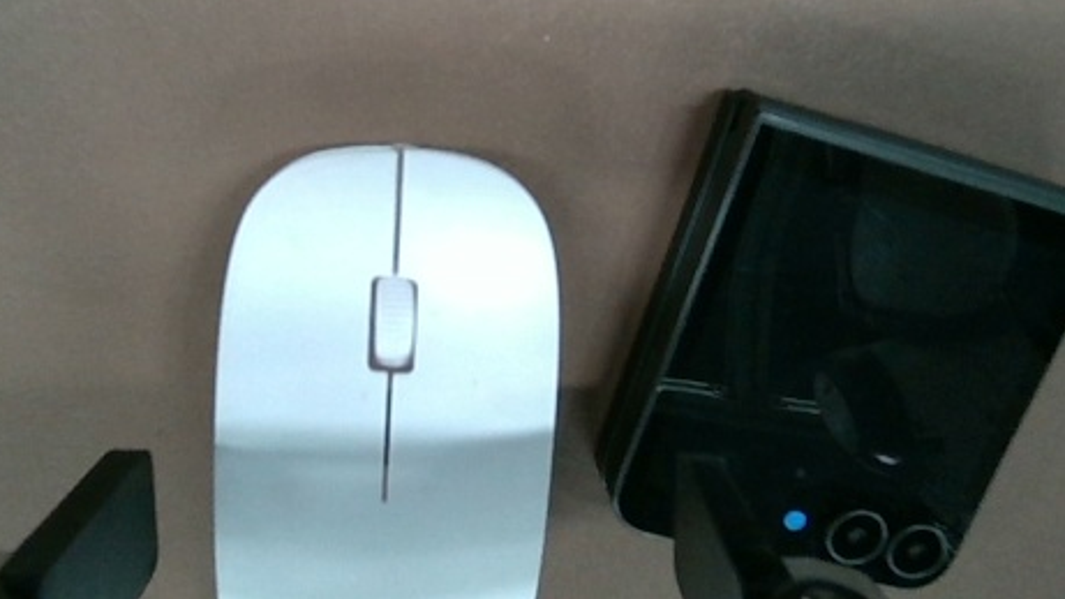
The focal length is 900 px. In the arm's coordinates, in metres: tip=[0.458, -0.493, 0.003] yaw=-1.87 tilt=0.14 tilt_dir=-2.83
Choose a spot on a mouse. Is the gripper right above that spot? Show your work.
Mouse: pixel (389, 315)
Going straight down, the gripper lands at: (415, 508)
Offset right in the picture ≈ -0.002 m
Offset up in the picture ≈ 0.043 m
Picture right, in the arm's axes = (cos(yaw), sin(yaw)) = (cos(-1.87), sin(-1.87)) = (-0.295, -0.956)
Picture up, in the arm's axes = (-sin(yaw), cos(yaw)) = (0.956, -0.295)
Move = offset right × picture right + offset up × picture up = -0.002 × (-0.295, -0.956) + 0.043 × (0.956, -0.295) = (0.042, -0.011) m
Target = tip + move = (0.458, -0.493) + (0.042, -0.011) = (0.500, -0.504) m
Distance to move = √(0.042² + (-0.011)²) = 0.043 m
Lined up (within 0.02 m)? 0.043 ≥ 0.02, so no
